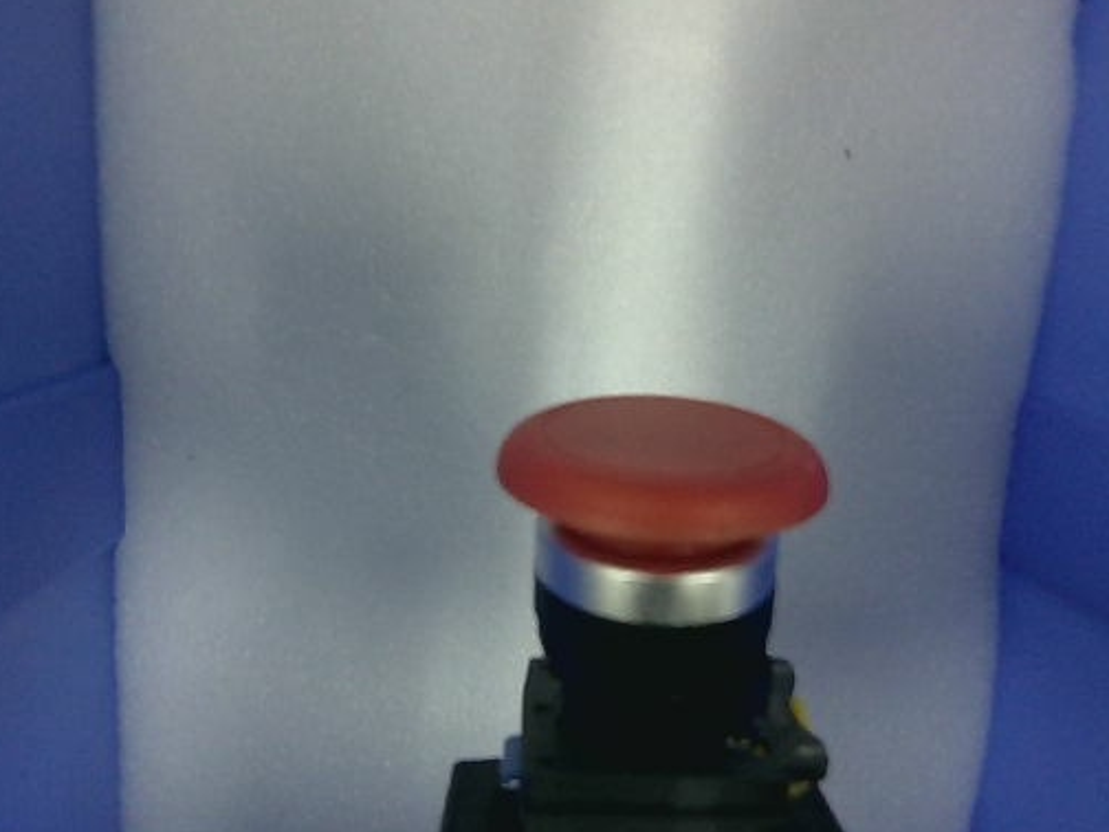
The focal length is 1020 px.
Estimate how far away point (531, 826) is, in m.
0.13
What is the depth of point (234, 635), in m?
0.20
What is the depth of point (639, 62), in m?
0.18
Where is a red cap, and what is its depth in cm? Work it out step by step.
Location: (676, 483)
Endpoints: (502, 483), (826, 483)
Apparent span = 826 − 502 = 324 px
Physical span ≈ 4.0 cm
Distance = focal length × physical span / apparent span = 1020 × 4.0 / 324 = 12.6 cm
